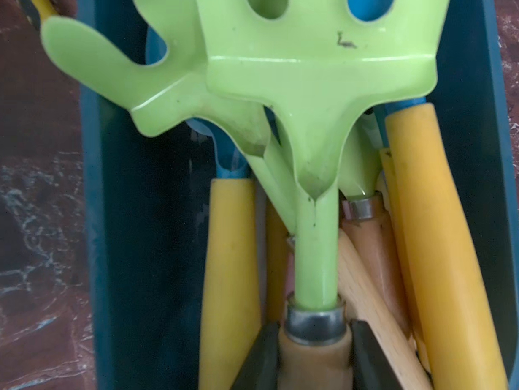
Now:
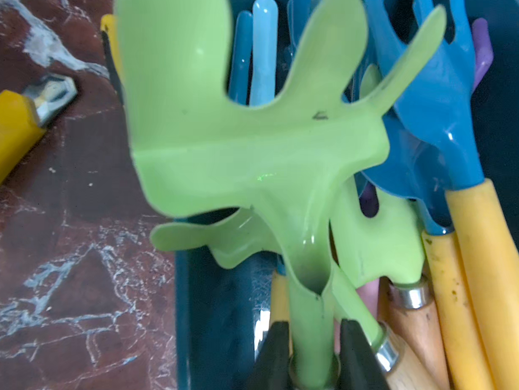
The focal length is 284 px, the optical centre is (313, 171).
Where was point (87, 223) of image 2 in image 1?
out of view
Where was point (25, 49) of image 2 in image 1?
out of view
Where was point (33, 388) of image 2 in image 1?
out of view
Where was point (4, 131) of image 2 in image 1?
out of view
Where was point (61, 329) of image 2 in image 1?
out of view
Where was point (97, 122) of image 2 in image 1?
out of view
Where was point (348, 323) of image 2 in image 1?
on the gripper
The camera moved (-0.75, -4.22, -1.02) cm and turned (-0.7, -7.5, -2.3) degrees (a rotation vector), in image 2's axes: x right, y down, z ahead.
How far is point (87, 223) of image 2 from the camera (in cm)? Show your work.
Match in image 1: out of view, so can't triangulate
Estimated depth ~ 17.6 cm
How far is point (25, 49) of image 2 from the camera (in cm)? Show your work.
Match in image 1: out of view, so can't triangulate
Estimated depth ~ 17.9 cm
